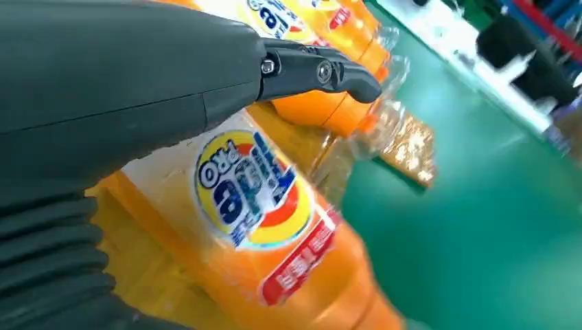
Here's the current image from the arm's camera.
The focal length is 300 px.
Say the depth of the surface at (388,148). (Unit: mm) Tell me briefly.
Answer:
Approximately 345 millimeters.
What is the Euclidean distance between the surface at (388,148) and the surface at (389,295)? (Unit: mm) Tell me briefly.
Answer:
I'd say 168 millimeters.
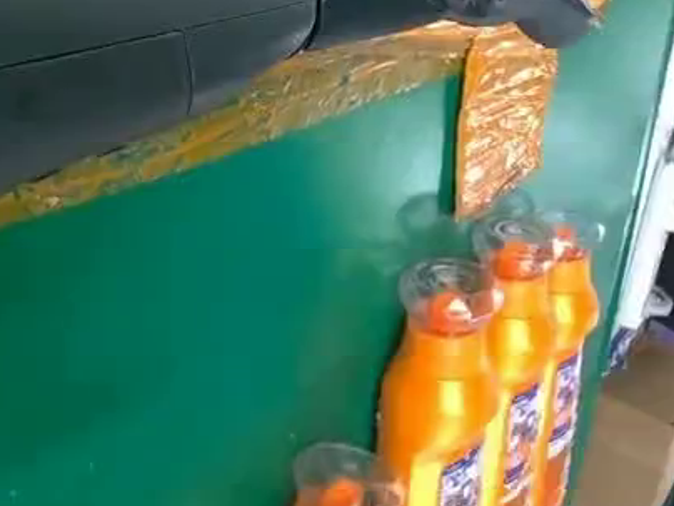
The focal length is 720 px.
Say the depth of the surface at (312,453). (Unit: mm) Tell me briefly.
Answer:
Approximately 420 millimeters.
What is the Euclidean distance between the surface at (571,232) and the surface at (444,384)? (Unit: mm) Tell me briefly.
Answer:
I'd say 201 millimeters.
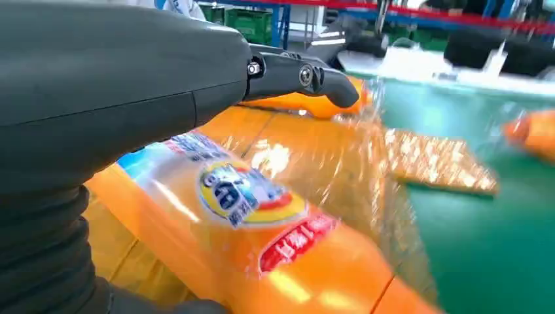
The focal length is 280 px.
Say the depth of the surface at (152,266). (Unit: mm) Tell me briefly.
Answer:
Approximately 196 millimeters.
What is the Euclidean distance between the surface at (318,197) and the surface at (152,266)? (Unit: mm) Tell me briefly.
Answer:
I'd say 158 millimeters.
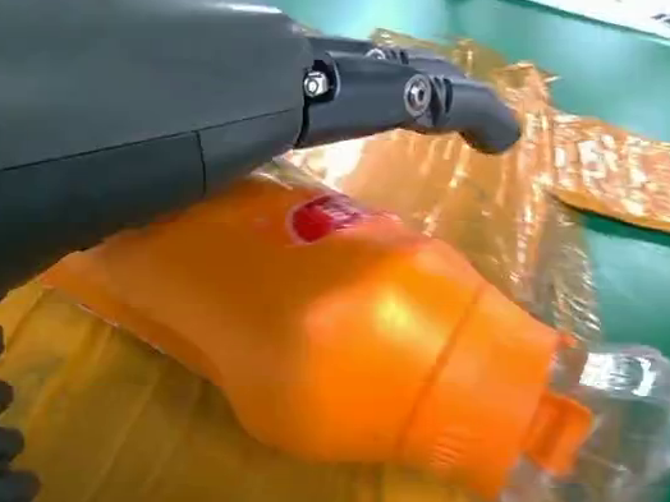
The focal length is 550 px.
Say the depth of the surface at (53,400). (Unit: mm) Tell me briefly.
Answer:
Approximately 178 millimeters.
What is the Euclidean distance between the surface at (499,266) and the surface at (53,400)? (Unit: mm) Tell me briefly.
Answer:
I'd say 193 millimeters.
